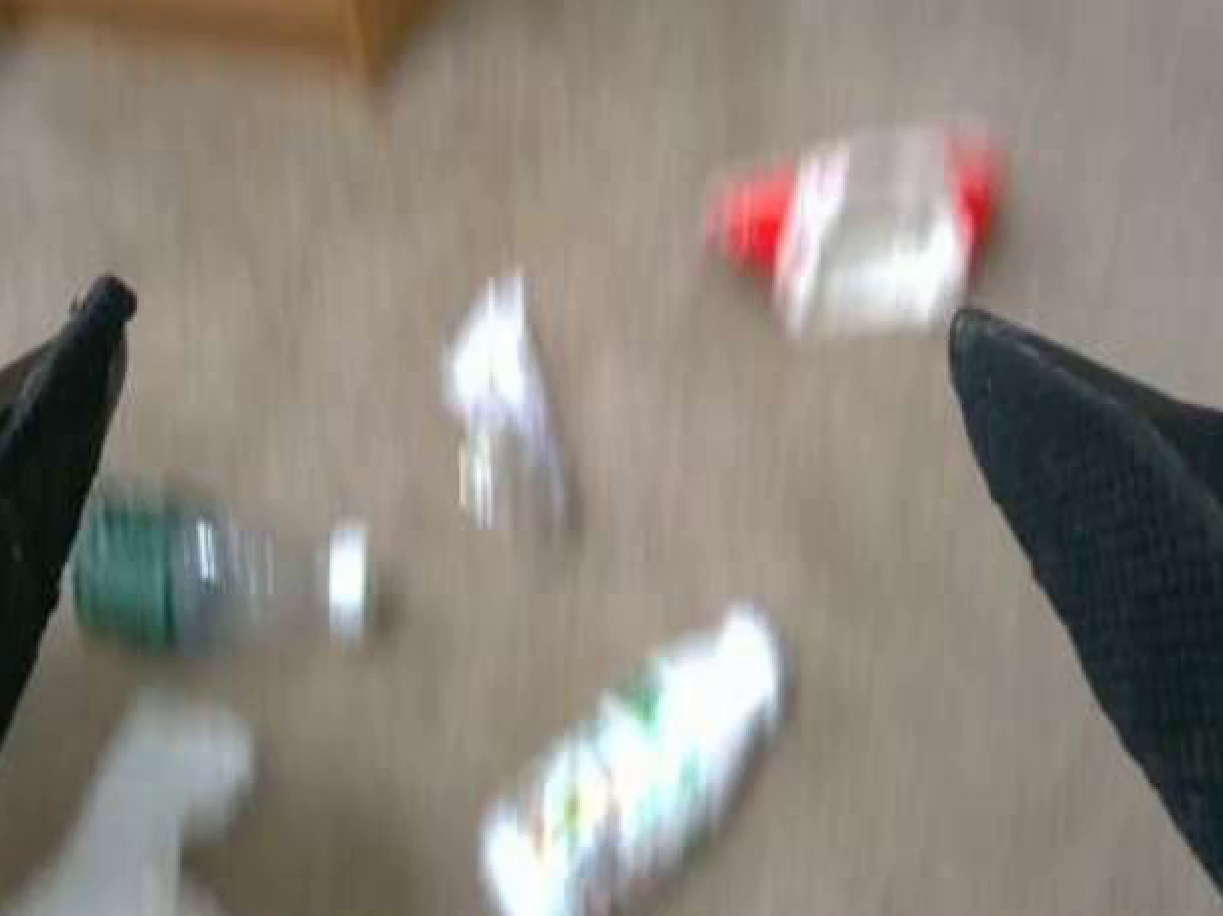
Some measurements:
1. I need the length of the scrap. Use a full sentence.
The longest side of the scrap is approximately 146 mm.
2. how far is the scrap from the packet in real life
Use a full sentence.
The segment joining the packet and the scrap has a length of 186 mm.
3. Find the true width of the scrap. Use a full sentence.
In reality, the scrap is 57 mm wide.
